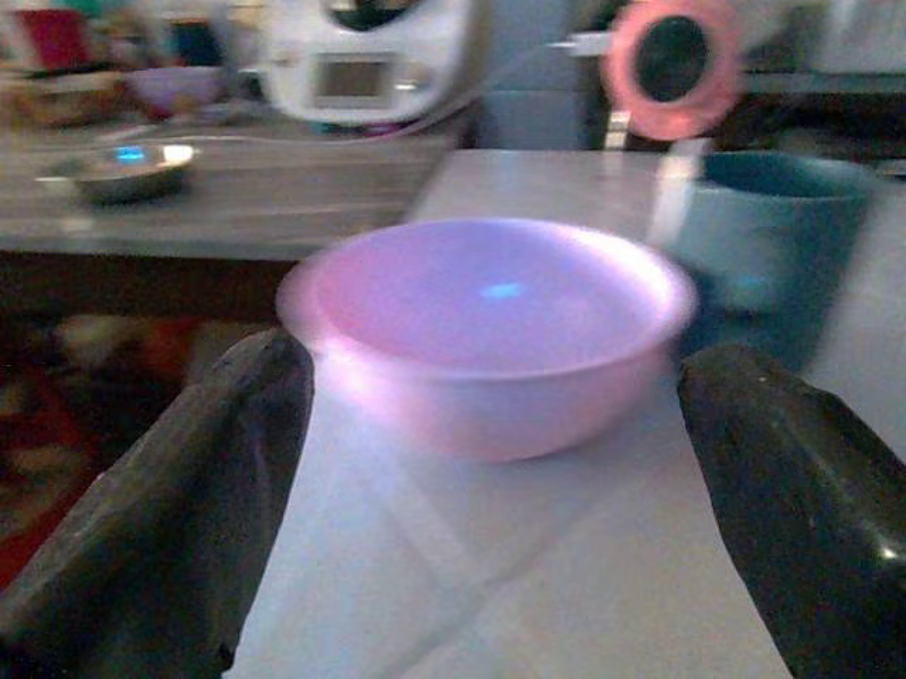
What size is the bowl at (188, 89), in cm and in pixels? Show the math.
Physical span ≈ 13.5 cm
Endpoints: (135, 94), (221, 87)
Span in pixels = √((221 − 135)² + (94 − 87)²) = 86 px
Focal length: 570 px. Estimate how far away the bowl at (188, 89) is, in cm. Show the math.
Distance from the camera = focal length × physical span / span in pixels = 570 × 13.5 / 86 = 89.5 cm
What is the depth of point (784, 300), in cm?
22.6
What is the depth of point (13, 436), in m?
0.952
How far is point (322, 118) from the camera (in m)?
0.799
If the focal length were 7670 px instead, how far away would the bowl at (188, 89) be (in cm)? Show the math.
Distance from the camera = focal length × physical span / span in pixels = 7670 × 13.5 / 86 = 1204.0 cm
